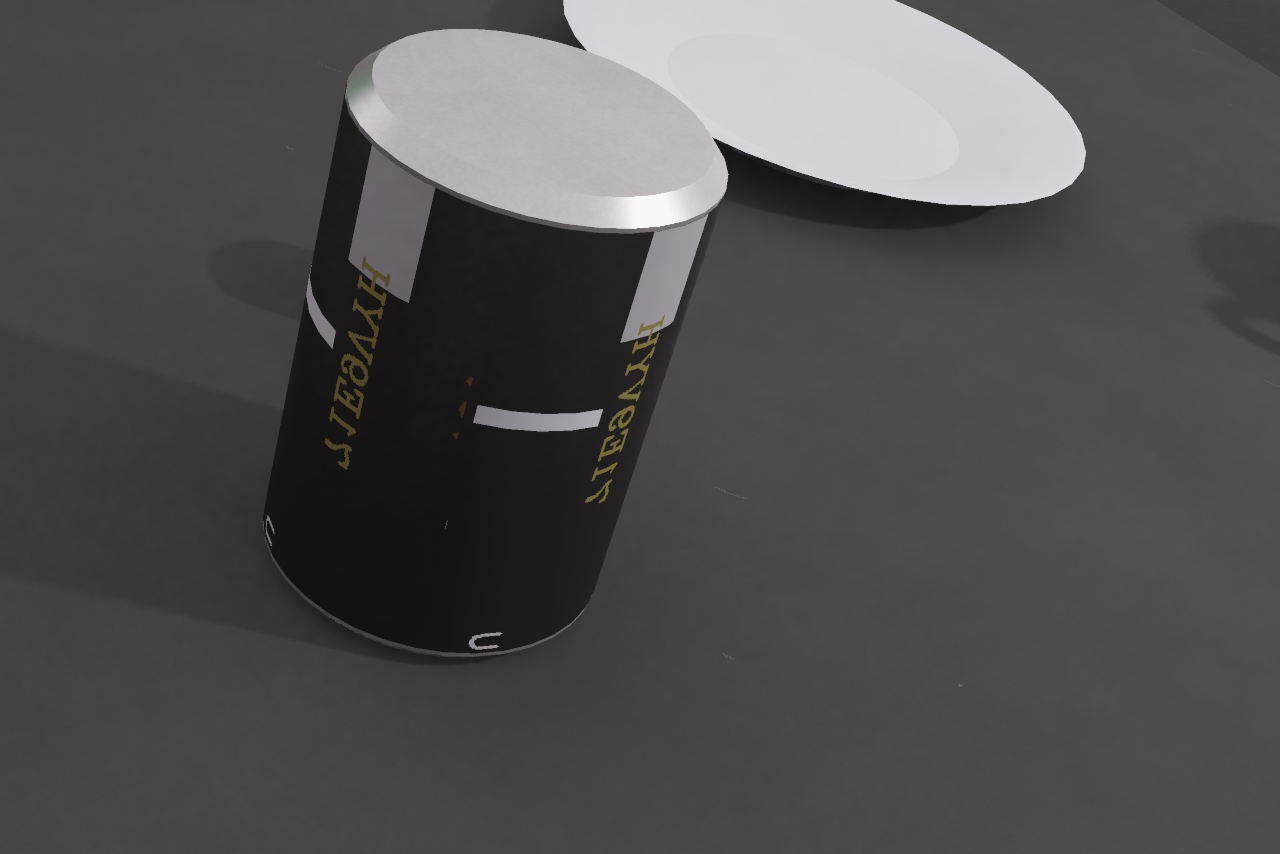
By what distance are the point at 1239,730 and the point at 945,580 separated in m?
0.076

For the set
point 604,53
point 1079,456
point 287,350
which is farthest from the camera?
point 604,53

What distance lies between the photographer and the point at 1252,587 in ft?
1.580

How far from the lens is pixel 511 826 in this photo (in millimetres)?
342

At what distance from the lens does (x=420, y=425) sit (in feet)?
1.114

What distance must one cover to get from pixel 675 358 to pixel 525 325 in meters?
0.175

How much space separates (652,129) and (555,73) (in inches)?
0.97

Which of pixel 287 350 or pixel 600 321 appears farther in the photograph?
pixel 287 350

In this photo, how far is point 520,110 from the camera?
338mm

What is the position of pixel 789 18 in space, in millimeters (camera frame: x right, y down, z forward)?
(59, -161, 718)

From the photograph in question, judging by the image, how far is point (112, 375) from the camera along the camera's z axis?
0.424 metres

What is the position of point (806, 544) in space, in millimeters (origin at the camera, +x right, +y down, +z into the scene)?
(41, 29, 443)

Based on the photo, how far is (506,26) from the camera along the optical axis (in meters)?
0.658

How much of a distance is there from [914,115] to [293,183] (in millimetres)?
263

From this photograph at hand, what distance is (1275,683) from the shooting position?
17.64 inches

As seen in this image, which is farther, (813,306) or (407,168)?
(813,306)

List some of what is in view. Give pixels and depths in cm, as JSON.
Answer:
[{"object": "can", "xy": [484, 336], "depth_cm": 32.7}]

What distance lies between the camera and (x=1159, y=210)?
68.1 centimetres
